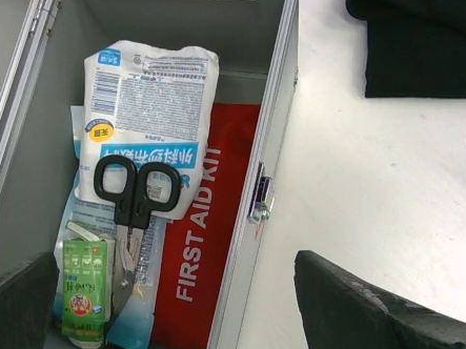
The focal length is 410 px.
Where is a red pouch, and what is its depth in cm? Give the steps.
Location: (198, 239)
Opposite edges: (172, 348), (228, 104)
Apparent span = sqrt((228 - 172)^2 + (348 - 104)^2) = 250 px
Physical span: about 18.3 cm
Distance from the camera = focal length * physical span / apparent span = 410 * 18.3 / 250 = 30.0 cm
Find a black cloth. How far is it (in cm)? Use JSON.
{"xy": [437, 11], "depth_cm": 28.6}
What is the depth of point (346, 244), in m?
0.30
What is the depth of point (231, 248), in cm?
20.3
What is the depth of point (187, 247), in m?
0.29
